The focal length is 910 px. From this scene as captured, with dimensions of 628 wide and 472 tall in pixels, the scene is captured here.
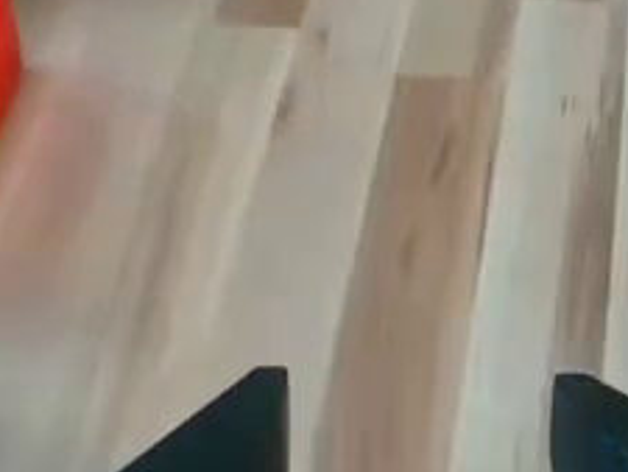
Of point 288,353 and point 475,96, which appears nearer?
point 288,353

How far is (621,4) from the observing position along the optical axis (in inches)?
14.61

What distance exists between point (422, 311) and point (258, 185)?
3.21 inches

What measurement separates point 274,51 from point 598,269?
0.160m

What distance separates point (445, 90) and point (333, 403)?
5.36 inches

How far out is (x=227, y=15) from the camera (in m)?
0.392

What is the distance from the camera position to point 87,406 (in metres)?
0.304

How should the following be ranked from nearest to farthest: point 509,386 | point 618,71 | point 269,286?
point 509,386
point 269,286
point 618,71

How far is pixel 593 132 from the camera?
0.339m

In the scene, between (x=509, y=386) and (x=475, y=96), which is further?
(x=475, y=96)

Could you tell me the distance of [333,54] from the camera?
1.226 feet

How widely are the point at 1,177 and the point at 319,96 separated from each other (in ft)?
0.423

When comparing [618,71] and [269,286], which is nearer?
[269,286]

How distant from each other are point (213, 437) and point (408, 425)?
8.31 inches

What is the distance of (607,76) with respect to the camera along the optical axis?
1.154 ft

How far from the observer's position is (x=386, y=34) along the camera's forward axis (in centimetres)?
37.6

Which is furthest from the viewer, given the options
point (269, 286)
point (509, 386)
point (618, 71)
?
point (618, 71)

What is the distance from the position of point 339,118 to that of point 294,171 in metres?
0.030

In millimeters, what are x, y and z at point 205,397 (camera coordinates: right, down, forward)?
(-36, 54, 301)

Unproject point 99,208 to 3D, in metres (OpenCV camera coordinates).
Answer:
(-0.081, -0.010, 0.346)

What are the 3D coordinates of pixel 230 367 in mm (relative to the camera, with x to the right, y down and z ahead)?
(-28, 44, 306)

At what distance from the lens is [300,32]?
38.2 cm

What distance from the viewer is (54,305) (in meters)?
0.326
